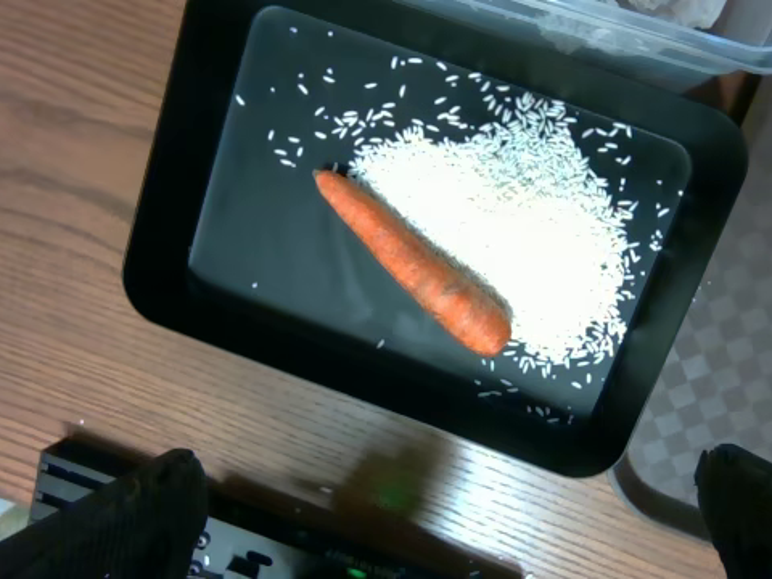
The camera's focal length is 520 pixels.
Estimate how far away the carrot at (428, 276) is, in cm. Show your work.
True span ≈ 13.7 cm
Opposite edges: (314, 172), (504, 346)
Span in the image = √((504 − 314)² + (346 − 172)²) = 258 px
Distance = focal length × true span ÷ span in the image = 520 × 13.7 ÷ 258 = 27.6 cm
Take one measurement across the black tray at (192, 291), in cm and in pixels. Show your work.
True span ≈ 27.8 cm
Opposite edges: (161, 116), (686, 310)
Span in the image = √((686 − 161)² + (310 − 116)²) = 560 px
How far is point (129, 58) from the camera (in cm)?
29.0
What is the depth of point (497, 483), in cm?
30.5
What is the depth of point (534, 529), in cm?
30.7
